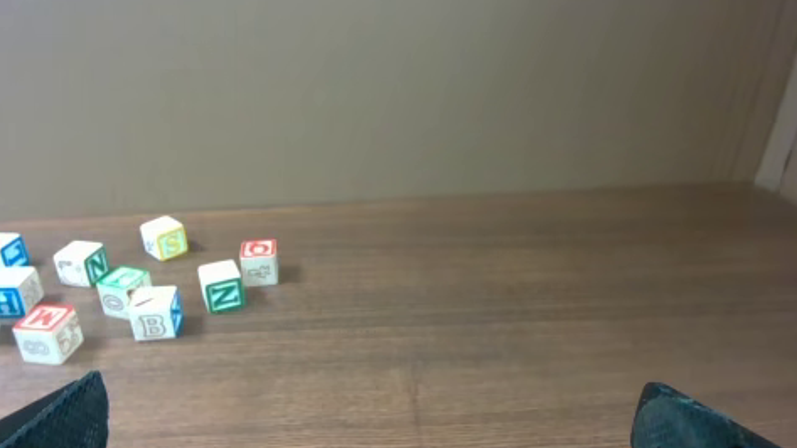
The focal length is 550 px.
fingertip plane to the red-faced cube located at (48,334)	236 mm.
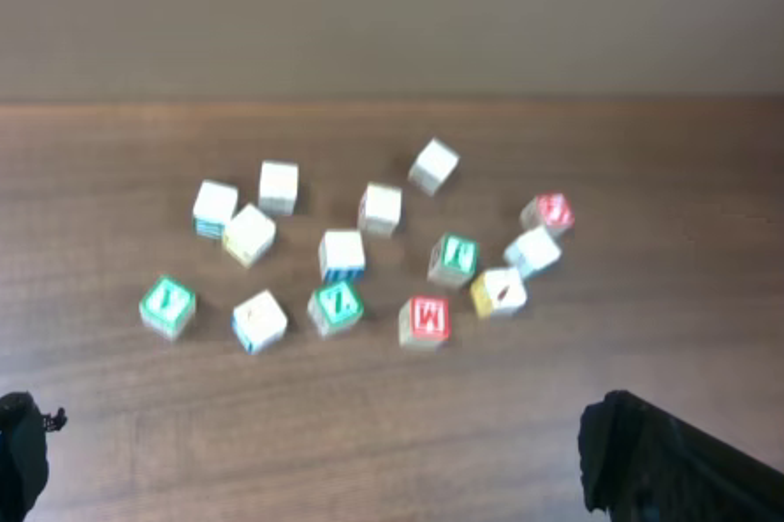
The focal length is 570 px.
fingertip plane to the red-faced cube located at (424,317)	290 mm.
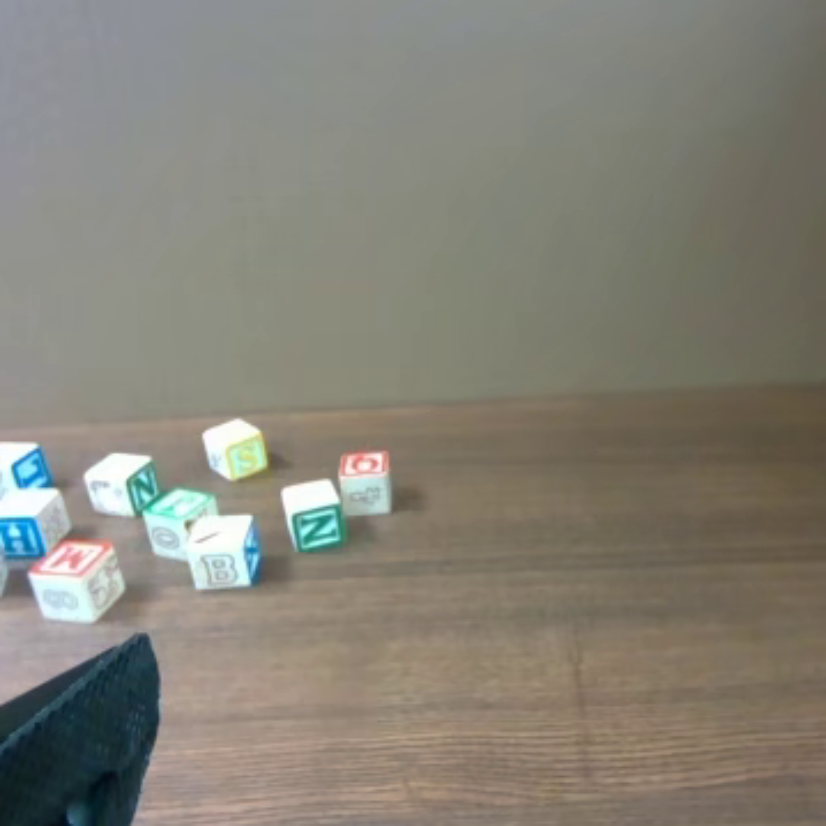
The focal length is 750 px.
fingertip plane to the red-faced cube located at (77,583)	236 mm.
